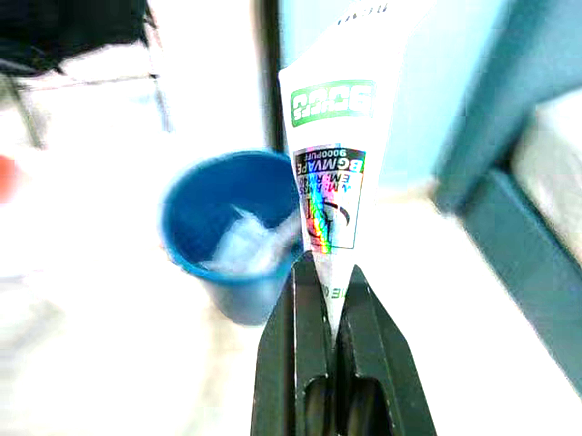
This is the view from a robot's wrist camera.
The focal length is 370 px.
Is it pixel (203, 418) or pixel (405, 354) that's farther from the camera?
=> Pixel (203, 418).
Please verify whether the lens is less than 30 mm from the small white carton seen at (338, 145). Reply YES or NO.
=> NO.
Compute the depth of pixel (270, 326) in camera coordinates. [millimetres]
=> 77 mm.
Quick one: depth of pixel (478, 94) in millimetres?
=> 764 mm.
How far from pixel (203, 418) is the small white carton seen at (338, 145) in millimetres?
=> 820 mm.
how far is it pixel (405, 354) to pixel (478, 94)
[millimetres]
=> 826 mm.
